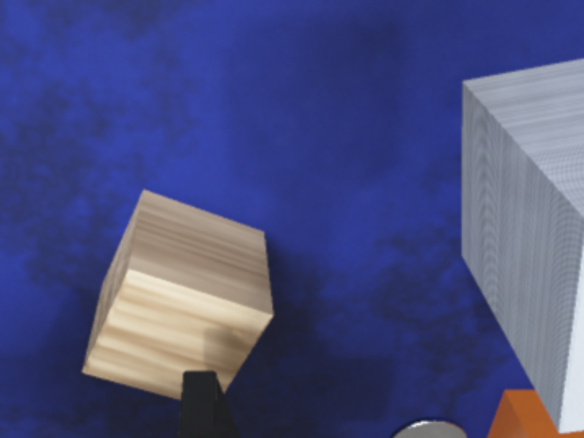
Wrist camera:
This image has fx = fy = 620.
Is the cube located at 180,298 less than 23 centimetres from the camera? yes
Which is the more faraway one, pixel 382,280 or pixel 561,85? pixel 382,280
Work out which of pixel 38,140 and pixel 472,303 is closer to the camera. pixel 38,140
Check if pixel 348,284 is closer to camera than pixel 235,368. no
Tell me the distance between the camera and pixel 323,4. 12.7 centimetres
How much is the distance from the cube located at 180,298 to pixel 472,303? 8.9 centimetres
